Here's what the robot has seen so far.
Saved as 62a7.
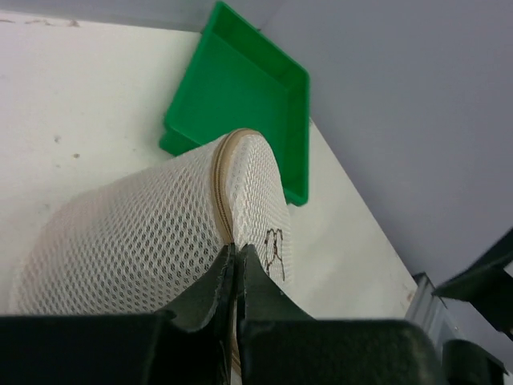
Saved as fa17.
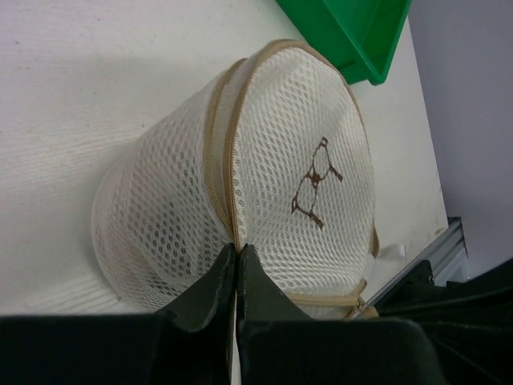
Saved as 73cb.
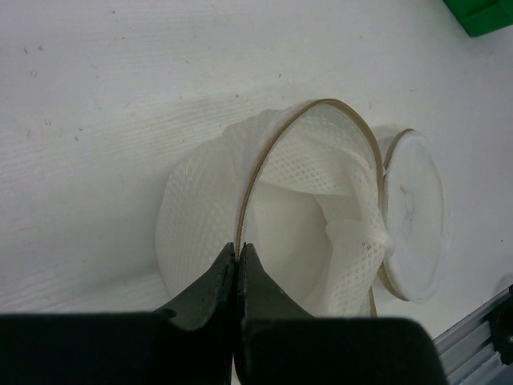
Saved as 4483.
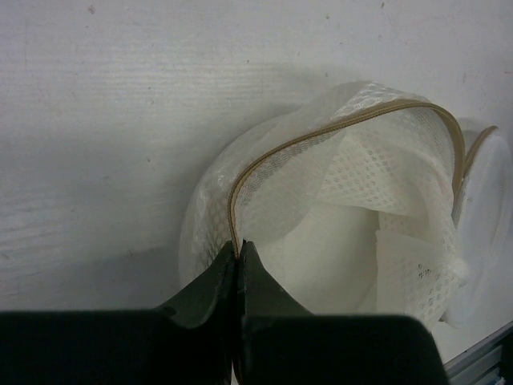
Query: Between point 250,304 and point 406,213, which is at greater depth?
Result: Point 406,213.
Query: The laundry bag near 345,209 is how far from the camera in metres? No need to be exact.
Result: About 0.20 m.
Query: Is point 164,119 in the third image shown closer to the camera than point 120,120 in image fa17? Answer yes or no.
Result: Yes.
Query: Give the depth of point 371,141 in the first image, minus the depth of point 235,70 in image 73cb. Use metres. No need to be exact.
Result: 0.49 m.
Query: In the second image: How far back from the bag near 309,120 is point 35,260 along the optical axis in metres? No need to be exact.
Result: About 0.03 m.
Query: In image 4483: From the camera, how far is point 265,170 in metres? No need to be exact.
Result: About 0.16 m.
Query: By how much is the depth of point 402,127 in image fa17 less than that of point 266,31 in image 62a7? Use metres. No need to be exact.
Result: 0.23 m.
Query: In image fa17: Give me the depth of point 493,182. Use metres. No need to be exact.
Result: About 0.64 m.
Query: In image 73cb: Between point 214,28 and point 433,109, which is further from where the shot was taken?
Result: Point 433,109.
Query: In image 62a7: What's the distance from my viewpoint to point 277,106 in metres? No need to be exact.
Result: About 0.68 m.
